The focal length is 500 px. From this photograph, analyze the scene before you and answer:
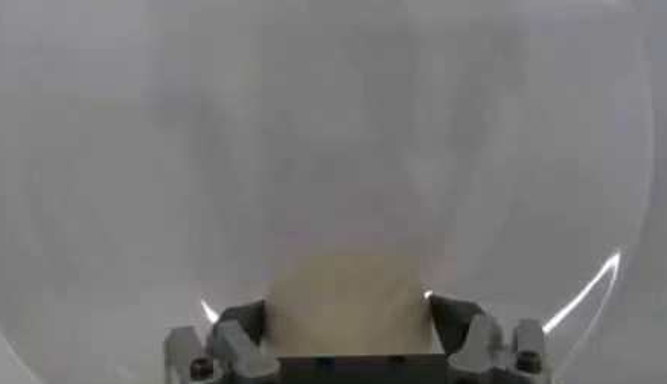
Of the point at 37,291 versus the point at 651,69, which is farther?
the point at 651,69

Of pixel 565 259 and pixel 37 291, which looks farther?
pixel 565 259

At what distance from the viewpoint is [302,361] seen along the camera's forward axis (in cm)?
16.2

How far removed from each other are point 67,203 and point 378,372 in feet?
0.532

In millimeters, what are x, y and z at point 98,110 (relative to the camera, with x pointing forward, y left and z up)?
(232, 108, 37)

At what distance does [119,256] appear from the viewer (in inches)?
9.18

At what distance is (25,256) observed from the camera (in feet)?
0.724

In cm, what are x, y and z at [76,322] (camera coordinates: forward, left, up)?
(22.7, 11.7, -5.9)

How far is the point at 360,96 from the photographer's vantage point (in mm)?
242

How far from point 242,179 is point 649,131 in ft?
0.634

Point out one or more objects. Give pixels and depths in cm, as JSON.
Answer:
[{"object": "plate", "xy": [154, 144], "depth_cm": 23.5}, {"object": "baozi", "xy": [349, 296], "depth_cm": 23.0}]

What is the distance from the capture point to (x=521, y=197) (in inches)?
9.60

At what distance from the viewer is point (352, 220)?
242mm

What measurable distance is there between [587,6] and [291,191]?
0.163 metres

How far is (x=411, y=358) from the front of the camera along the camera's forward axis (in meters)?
0.162

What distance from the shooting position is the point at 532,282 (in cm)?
24.4

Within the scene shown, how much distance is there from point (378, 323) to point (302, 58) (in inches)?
5.05
